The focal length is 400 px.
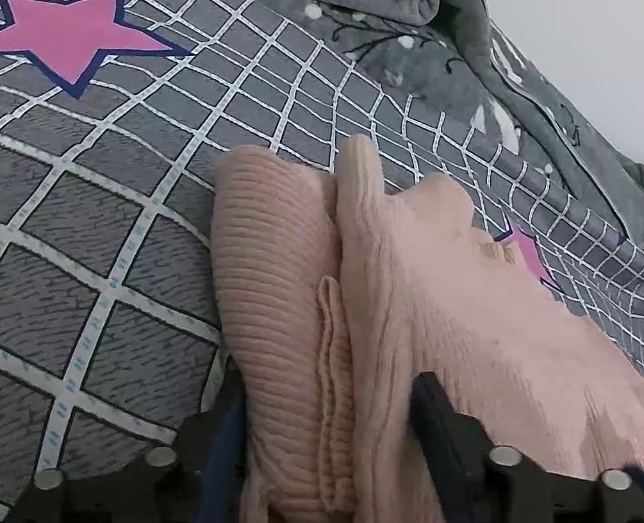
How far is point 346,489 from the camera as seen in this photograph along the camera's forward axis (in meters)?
0.087

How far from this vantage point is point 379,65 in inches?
15.84

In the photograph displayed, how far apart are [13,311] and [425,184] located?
0.252m

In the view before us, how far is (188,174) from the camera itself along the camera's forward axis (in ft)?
0.559

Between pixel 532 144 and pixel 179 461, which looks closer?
pixel 179 461

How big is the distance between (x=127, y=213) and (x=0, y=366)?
73 millimetres

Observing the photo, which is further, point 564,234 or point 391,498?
point 564,234

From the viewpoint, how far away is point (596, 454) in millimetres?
144

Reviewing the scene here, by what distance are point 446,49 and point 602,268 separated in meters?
0.400

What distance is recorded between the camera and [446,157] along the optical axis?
416 mm

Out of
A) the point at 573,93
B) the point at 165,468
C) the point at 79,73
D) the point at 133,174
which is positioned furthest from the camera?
the point at 573,93

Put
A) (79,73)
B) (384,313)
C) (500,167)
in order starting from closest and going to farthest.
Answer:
(384,313) → (79,73) → (500,167)

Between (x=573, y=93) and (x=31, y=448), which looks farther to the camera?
(x=573, y=93)

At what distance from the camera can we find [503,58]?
1.686ft

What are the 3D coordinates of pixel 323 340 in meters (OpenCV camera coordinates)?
(0.001, 0.023, 0.113)

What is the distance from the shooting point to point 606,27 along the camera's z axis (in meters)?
0.608

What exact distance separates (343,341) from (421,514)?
5.5 cm

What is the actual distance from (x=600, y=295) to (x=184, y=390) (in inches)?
21.37

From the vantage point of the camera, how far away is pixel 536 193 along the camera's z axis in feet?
1.492

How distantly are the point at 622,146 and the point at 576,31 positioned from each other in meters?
0.326

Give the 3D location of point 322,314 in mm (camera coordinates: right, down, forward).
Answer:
(0, 16, 121)

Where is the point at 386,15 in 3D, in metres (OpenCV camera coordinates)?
(0.072, -0.286, 0.388)

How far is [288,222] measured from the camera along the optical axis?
137mm
